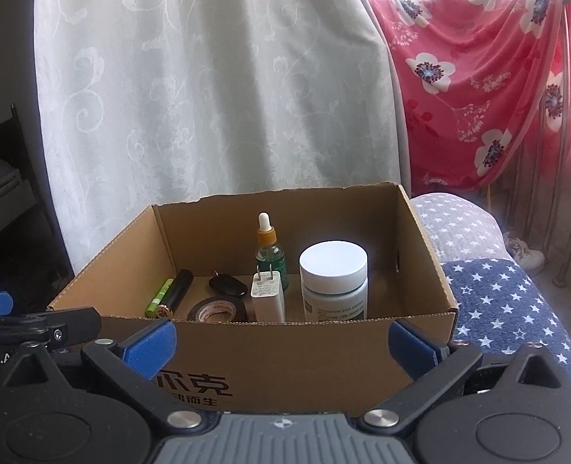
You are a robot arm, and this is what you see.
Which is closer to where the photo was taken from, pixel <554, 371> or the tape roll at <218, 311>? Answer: Pixel <554, 371>
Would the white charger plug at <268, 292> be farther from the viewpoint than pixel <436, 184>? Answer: Nope
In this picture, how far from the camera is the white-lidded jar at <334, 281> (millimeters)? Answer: 231 mm
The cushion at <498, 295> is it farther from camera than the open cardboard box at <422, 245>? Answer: Yep
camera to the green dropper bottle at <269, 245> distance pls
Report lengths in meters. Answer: 0.366 m
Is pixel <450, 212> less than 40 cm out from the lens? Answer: Nope
